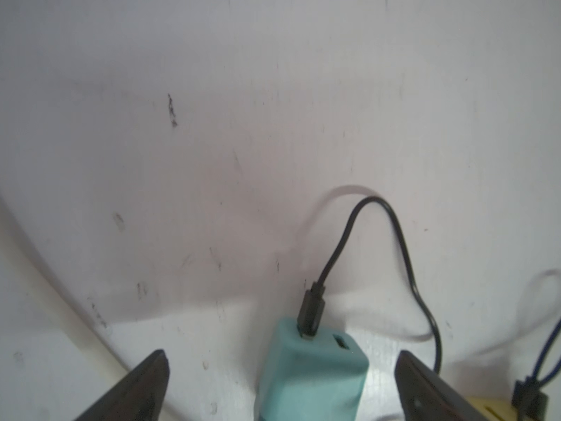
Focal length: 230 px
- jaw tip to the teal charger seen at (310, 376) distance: 1 in
